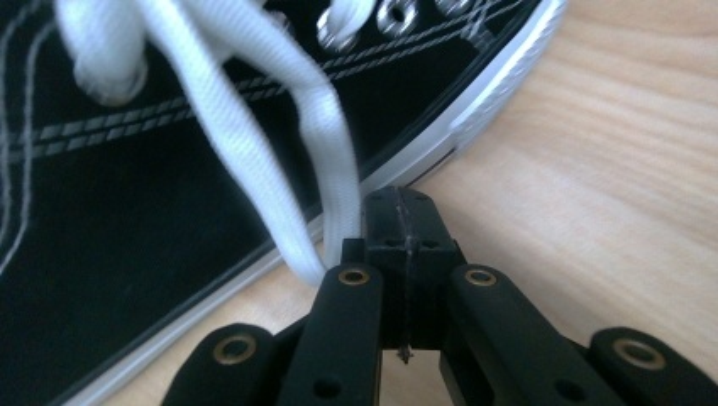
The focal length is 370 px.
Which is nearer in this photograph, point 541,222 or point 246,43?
point 246,43

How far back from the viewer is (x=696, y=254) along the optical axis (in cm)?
12.0

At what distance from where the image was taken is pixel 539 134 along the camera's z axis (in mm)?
132

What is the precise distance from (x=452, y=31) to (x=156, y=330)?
146 mm

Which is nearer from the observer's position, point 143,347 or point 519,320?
point 519,320

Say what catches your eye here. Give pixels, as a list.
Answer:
- loose lace [254, 134]

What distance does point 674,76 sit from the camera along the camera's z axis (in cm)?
13.4

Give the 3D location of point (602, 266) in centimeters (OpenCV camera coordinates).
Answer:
(8.0, 2.1, 12.1)

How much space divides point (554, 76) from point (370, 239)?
0.10m

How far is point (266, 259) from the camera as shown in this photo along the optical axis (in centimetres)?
12.5

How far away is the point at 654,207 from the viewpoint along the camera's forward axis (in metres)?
0.12

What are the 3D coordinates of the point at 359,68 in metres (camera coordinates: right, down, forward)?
(0.001, -0.045, 0.124)

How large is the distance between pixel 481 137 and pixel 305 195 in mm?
69

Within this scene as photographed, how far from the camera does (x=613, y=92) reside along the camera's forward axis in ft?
0.44

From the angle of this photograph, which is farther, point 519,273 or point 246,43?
point 519,273

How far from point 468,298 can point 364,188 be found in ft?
0.18

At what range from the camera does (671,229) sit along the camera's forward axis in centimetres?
12.2

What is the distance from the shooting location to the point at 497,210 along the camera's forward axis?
0.13 metres
